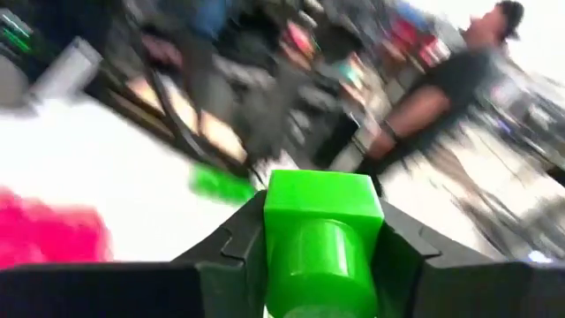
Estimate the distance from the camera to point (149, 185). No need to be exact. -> Approx. 20 in.
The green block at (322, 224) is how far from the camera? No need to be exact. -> Approx. 3 in.
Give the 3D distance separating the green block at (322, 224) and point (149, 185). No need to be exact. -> Approx. 20 in.
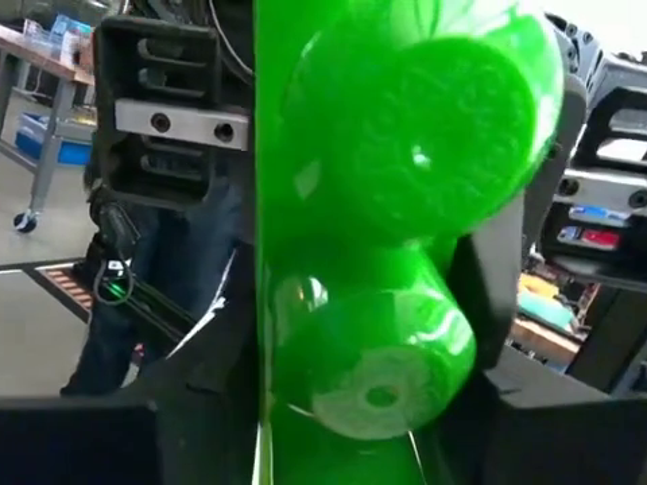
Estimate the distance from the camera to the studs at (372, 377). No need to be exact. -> Approx. 3 in.
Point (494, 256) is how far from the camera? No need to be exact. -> Approx. 3 in.
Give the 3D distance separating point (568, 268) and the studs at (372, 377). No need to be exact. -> Approx. 4 in.
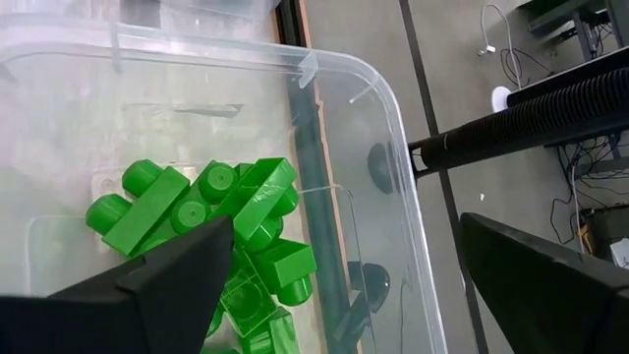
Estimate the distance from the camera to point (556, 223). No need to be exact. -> Approx. 82 in.
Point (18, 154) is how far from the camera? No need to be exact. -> Approx. 9 in.
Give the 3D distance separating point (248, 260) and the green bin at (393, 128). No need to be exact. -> Approx. 5 in.
